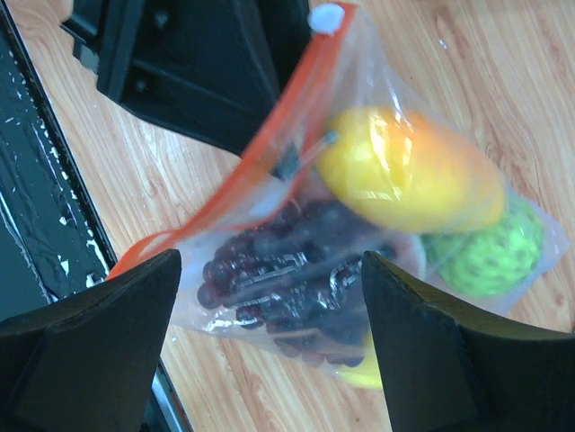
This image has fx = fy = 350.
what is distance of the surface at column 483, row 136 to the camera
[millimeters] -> approximately 316 mm
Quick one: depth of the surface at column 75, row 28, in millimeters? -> approximately 122 mm
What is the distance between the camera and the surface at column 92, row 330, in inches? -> approximately 3.2 in
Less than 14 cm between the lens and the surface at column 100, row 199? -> no
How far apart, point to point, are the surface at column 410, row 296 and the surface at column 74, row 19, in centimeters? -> approximately 14.4 cm
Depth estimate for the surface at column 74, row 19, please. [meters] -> approximately 0.122 m
